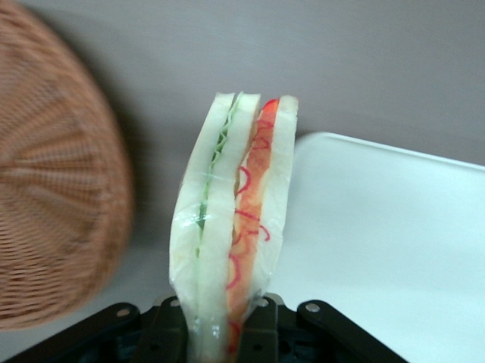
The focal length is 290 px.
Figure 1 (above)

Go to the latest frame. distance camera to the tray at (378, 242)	28.4 centimetres.
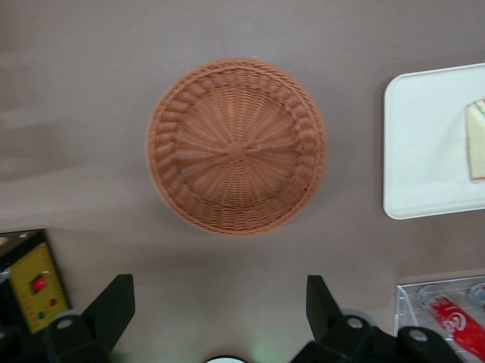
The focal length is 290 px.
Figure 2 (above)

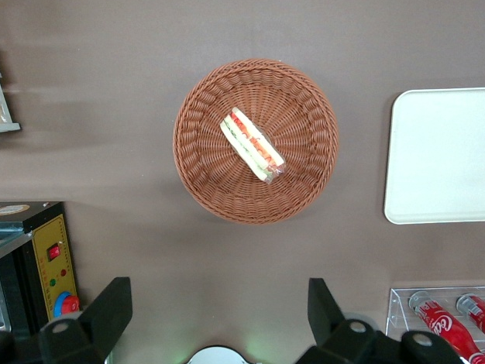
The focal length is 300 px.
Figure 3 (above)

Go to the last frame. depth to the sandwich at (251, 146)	49.4 centimetres.
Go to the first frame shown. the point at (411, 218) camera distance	27.5 centimetres.
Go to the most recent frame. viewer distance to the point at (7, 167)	60.1 centimetres.
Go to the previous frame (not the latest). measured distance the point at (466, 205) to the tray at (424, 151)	14.6 centimetres.
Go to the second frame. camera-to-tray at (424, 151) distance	53.0 centimetres.
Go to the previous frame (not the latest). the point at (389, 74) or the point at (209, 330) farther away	The point at (209, 330).
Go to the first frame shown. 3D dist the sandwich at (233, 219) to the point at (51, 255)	26.0 centimetres.
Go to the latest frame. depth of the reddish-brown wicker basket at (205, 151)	58.1 centimetres.
